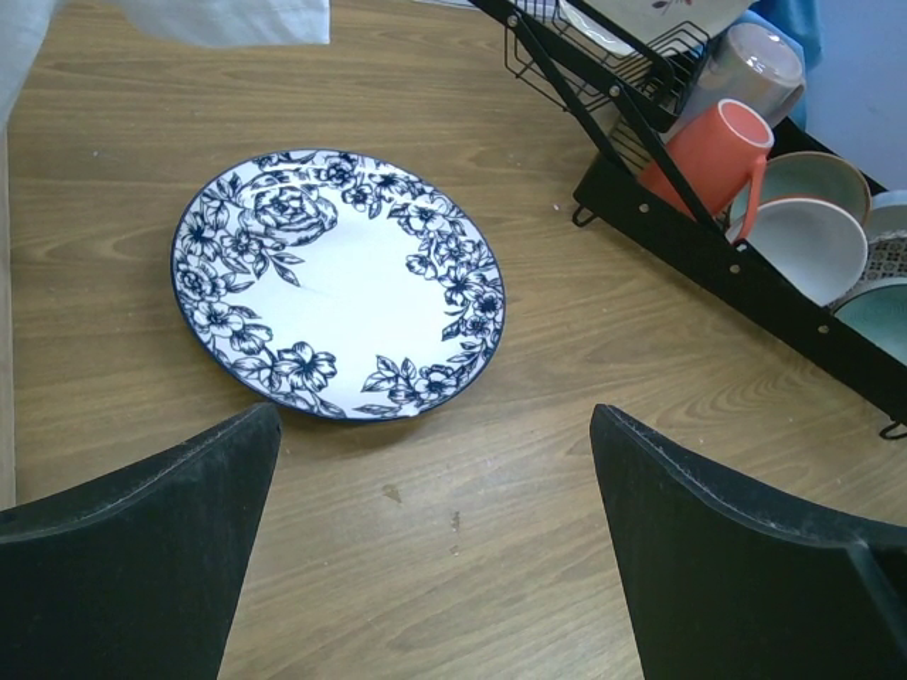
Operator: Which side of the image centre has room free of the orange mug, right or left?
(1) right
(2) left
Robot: (2) left
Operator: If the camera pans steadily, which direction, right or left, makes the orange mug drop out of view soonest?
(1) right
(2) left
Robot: (2) left
